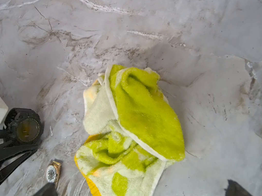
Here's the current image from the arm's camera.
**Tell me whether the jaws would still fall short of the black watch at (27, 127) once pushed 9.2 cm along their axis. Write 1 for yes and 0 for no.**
1

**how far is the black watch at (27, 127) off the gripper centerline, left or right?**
I need to move sideways to line up with the black watch at (27, 127), and the move is 7.9 in left.

